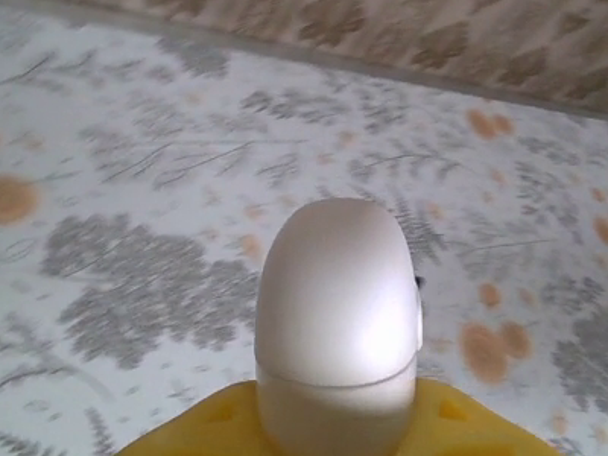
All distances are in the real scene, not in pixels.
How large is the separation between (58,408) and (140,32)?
0.27 m

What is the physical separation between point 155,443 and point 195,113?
0.36m

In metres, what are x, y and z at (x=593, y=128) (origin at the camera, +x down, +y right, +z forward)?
(-0.130, 0.377, 0.753)

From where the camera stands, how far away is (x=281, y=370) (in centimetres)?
7.0

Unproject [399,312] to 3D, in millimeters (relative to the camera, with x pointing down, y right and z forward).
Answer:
(10, 11, 71)

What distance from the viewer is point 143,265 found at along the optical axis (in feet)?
1.11

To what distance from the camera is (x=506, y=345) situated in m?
0.46

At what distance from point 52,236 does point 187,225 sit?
78 millimetres

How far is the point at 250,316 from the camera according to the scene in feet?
1.16

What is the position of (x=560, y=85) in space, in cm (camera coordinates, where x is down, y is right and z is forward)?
(-18.4, 33.1, 74.6)

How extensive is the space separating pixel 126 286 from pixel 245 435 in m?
0.27

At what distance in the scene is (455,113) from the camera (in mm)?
594

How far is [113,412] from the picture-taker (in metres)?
0.29

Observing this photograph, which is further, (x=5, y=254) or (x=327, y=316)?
(x=5, y=254)

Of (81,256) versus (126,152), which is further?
(126,152)

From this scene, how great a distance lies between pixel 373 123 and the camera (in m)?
0.52

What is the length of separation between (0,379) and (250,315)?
13.5cm

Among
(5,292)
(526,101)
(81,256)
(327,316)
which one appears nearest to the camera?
(327,316)

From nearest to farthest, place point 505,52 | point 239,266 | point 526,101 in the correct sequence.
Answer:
point 239,266
point 505,52
point 526,101

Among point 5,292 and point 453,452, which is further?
point 5,292

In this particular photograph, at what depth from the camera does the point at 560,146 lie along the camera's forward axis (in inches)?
26.59

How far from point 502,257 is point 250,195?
0.788ft

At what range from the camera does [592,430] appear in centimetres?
45.5
